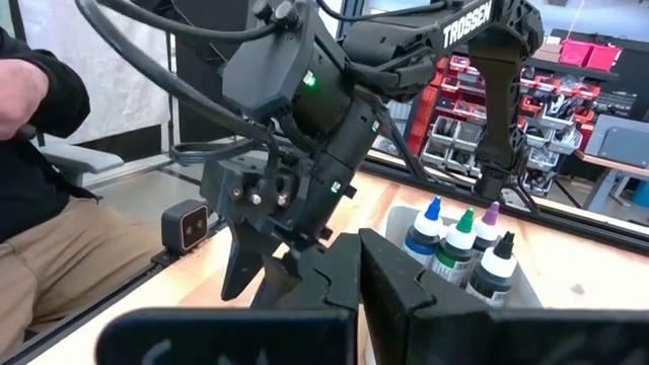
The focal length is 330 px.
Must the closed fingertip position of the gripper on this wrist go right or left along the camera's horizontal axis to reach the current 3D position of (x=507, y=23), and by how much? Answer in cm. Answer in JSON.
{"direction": "right", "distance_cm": 20.0}

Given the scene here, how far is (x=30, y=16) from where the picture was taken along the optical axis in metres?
1.50

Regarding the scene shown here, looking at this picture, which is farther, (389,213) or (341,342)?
(389,213)

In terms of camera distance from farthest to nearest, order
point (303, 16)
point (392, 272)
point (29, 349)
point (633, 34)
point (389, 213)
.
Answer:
point (633, 34) → point (389, 213) → point (29, 349) → point (303, 16) → point (392, 272)

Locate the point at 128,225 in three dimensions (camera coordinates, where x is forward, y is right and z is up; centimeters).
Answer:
(72.6, -44.0, -9.2)

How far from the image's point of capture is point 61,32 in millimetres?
1628

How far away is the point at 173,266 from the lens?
352mm

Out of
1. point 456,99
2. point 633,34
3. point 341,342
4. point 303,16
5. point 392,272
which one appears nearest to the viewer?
point 341,342

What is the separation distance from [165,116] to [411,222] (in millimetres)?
2468

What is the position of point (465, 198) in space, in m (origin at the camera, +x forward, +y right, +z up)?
(0.667, 0.284, -0.028)

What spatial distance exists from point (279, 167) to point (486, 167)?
1.842 feet

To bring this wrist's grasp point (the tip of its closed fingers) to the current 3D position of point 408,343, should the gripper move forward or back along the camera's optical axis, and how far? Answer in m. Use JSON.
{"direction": "back", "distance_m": 0.049}

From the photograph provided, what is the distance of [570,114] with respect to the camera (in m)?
1.88

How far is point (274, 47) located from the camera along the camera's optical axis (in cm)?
19.6

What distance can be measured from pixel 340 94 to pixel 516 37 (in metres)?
0.30

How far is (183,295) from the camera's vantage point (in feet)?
1.04

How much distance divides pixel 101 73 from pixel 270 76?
219.1cm

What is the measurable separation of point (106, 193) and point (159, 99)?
76.6 cm

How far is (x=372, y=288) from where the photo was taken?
3.31 inches

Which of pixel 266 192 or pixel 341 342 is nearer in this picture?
pixel 341 342

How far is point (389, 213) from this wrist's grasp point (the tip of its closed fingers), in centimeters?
29.8

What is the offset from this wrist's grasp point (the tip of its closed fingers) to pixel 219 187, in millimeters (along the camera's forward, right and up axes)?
(102, -79, 17)

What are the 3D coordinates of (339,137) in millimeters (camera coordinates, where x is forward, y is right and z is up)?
(233, 9, 33)

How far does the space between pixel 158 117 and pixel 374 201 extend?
2.26 metres

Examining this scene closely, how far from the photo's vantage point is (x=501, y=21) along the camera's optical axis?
0.37 m

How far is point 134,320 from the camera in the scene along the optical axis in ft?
0.12
